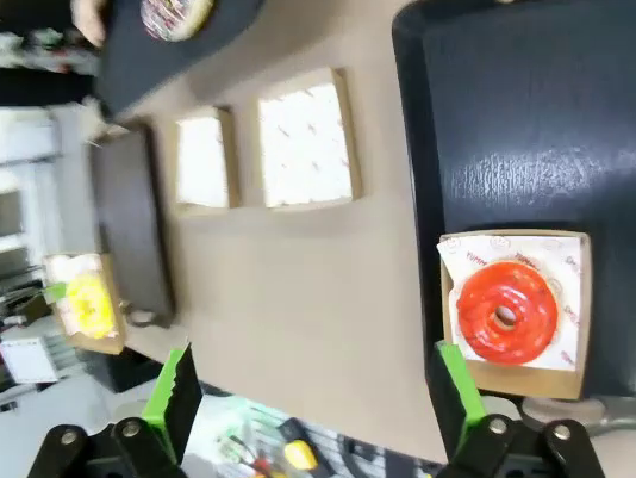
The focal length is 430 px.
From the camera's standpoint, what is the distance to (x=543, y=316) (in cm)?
32.2

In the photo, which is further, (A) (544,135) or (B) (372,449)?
(B) (372,449)

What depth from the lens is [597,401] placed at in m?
0.327

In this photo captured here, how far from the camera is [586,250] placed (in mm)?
296

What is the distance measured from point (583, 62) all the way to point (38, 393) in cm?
445.4

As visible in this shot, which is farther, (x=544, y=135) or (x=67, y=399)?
(x=67, y=399)

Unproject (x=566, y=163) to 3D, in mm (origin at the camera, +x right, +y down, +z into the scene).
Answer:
(207, -62, 316)

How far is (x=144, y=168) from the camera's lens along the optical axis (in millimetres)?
726

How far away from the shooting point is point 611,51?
0.269 meters

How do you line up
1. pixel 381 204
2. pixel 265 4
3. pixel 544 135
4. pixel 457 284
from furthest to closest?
pixel 265 4
pixel 381 204
pixel 457 284
pixel 544 135

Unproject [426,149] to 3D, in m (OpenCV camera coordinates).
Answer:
(0.101, -0.082, 0.386)

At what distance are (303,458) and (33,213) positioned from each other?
3.770 meters

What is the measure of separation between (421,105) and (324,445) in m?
0.675

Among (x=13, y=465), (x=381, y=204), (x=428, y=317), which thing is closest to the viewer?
(x=428, y=317)

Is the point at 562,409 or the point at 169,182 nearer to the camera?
the point at 562,409

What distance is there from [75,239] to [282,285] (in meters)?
3.564

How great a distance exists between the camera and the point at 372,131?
0.435 metres

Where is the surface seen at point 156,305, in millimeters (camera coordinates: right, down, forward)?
(-312, 130, 793)

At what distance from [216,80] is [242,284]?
29.4 cm

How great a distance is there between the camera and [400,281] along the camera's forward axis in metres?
0.449

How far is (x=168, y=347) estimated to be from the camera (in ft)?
2.639

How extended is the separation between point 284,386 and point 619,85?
0.555 m

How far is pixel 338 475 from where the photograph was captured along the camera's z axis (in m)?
0.783
